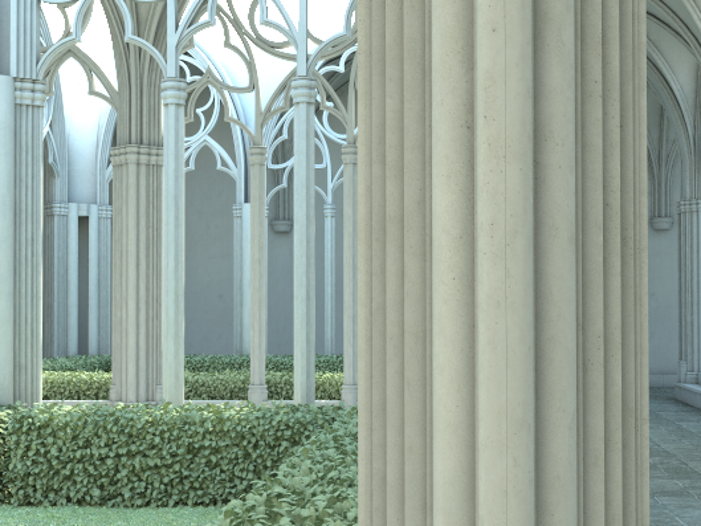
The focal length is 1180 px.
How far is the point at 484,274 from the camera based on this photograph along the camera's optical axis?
2.57 m

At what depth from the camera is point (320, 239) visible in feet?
94.6

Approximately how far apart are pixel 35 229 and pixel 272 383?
217 inches

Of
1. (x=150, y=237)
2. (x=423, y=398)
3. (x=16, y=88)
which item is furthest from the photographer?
(x=150, y=237)

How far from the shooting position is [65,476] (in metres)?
10.5

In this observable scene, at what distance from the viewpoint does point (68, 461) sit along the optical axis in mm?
10616

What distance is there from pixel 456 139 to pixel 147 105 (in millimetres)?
14093

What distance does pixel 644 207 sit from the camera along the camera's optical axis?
281 cm

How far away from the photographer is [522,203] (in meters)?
2.56

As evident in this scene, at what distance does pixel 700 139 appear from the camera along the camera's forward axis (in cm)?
2319

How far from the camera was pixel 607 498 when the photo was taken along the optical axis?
8.92ft

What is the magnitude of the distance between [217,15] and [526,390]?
1452 cm

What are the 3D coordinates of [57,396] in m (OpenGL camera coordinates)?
(-4.10, -1.88, -16.67)

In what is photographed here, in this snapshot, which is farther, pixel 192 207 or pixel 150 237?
pixel 192 207

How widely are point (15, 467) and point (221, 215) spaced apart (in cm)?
1880

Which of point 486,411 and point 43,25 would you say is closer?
point 486,411

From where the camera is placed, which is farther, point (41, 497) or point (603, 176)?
point (41, 497)

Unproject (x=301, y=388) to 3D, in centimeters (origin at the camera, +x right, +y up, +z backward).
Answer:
(-47, -121, -1132)

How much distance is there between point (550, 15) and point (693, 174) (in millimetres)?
21693

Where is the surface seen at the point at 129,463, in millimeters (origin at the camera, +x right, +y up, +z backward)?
(-1933, -1754, -10364)

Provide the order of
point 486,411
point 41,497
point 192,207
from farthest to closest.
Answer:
point 192,207, point 41,497, point 486,411

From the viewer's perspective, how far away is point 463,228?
8.68 ft

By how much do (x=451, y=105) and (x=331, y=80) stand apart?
997 inches
